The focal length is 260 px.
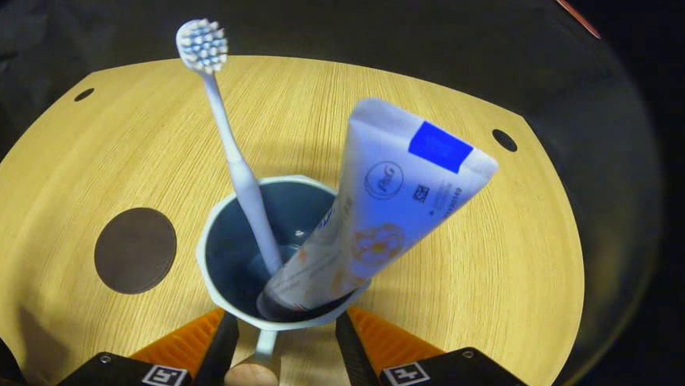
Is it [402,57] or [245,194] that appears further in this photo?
[402,57]

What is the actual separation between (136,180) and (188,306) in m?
0.161

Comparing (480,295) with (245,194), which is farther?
(480,295)

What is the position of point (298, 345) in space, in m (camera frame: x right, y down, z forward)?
(-0.025, 0.122, 0.147)

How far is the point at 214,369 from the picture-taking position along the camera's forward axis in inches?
2.75

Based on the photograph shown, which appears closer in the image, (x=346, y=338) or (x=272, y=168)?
(x=346, y=338)

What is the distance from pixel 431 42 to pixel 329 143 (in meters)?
0.291

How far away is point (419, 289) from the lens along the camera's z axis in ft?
0.641

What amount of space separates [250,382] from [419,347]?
0.072m

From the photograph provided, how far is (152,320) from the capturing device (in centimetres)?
12.6

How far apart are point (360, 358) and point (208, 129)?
0.946 feet

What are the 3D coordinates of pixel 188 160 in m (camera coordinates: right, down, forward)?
(-0.155, -0.040, 0.222)

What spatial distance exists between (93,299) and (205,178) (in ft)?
0.577

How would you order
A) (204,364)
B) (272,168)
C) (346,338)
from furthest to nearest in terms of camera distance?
(272,168) > (346,338) > (204,364)

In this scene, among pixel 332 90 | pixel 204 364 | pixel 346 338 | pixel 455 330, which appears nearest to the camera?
pixel 204 364

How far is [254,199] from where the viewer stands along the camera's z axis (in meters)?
0.103

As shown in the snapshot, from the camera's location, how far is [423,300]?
0.190 m

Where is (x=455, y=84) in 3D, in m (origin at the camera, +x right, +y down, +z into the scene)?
(0.233, -0.234, 0.416)

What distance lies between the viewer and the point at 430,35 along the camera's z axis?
325mm

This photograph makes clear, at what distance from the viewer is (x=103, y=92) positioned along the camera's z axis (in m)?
0.285

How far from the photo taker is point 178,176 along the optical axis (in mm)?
209

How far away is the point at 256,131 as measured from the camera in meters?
0.277

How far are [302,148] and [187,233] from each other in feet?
0.524
